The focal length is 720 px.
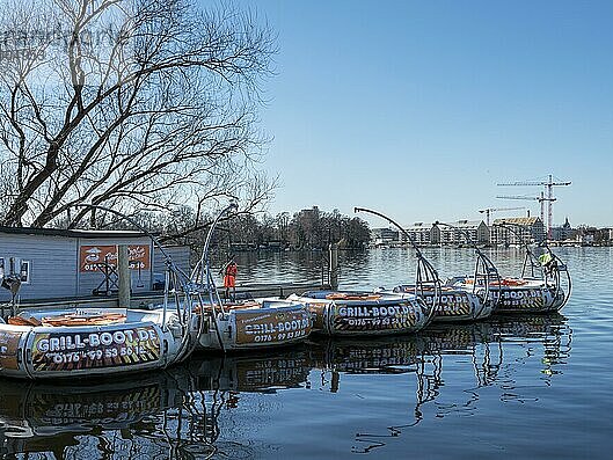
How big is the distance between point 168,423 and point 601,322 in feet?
64.1

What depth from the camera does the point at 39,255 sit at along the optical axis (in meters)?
23.8

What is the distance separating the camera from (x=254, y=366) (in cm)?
1777

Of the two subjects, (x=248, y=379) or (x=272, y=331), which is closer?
(x=248, y=379)

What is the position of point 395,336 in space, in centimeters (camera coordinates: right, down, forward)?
(278, 332, 2259)

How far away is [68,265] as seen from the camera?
24770mm

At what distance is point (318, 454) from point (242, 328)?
28.9 ft

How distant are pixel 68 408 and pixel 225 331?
6095mm

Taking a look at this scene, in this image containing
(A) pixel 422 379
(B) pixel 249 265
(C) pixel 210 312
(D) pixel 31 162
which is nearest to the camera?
(A) pixel 422 379

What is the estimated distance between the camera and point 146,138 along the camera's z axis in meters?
29.5

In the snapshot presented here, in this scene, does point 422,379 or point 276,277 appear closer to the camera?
point 422,379

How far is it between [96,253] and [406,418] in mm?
16082

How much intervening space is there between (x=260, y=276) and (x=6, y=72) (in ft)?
116

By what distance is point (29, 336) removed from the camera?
14865mm

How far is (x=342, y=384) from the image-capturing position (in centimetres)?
1574

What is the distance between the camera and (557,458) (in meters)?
10.2

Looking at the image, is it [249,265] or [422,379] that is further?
[249,265]

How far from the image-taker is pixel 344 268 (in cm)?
7274

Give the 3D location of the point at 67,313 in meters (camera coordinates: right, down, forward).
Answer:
(-6.07, 2.12, 18.44)

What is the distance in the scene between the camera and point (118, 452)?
410 inches

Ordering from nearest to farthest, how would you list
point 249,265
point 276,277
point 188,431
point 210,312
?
point 188,431, point 210,312, point 276,277, point 249,265

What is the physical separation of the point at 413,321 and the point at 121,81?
1410 cm

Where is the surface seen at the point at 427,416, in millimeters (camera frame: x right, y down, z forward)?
(2103, 3256, 12643)
